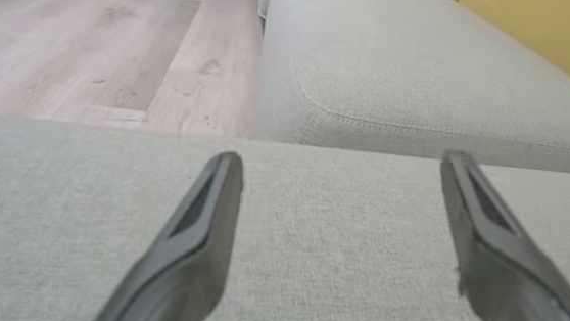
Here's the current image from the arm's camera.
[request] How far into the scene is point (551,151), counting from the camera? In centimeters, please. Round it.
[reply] 59cm
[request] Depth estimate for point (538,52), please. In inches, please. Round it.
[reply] 42in
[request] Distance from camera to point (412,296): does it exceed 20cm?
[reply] Yes
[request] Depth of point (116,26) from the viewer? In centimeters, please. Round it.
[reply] 173cm
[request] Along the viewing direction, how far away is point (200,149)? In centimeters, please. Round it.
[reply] 38cm
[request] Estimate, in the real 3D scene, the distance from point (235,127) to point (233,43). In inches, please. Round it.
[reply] 26in
